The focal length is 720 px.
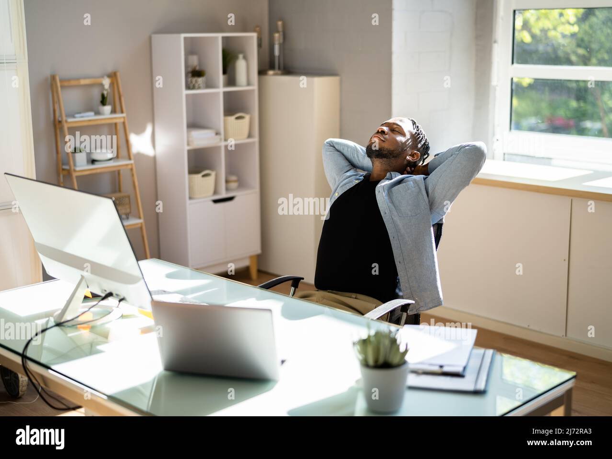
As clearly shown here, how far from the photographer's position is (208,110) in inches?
181

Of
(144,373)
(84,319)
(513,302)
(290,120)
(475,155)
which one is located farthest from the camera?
(290,120)

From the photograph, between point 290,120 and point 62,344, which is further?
point 290,120

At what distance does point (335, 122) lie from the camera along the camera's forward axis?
4.55 meters

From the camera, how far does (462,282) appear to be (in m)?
4.06

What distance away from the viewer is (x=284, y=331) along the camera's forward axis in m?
2.05

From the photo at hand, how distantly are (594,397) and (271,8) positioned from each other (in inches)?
125

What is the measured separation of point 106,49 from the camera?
4235 millimetres

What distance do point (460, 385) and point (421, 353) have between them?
0.19m

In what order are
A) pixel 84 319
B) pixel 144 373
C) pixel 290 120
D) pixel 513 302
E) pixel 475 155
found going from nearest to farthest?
pixel 144 373, pixel 84 319, pixel 475 155, pixel 513 302, pixel 290 120

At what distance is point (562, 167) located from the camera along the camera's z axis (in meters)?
4.24

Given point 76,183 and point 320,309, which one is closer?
point 320,309

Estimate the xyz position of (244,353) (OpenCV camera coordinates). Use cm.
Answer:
(-14, 29, 168)

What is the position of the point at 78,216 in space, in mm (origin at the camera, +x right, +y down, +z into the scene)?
(-639, -36, 2010)

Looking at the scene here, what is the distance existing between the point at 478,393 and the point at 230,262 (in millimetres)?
3286

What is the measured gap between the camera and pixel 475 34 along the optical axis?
14.9 ft

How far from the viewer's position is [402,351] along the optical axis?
1612 millimetres

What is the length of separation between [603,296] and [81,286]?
8.23 ft

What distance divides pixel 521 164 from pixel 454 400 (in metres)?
3.02

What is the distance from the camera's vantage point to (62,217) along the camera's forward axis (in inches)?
81.8

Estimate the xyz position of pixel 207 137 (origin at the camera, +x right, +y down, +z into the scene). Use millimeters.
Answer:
(-613, -572, 4471)

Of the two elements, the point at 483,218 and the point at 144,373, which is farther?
the point at 483,218

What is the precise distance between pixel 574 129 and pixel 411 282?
2209 millimetres
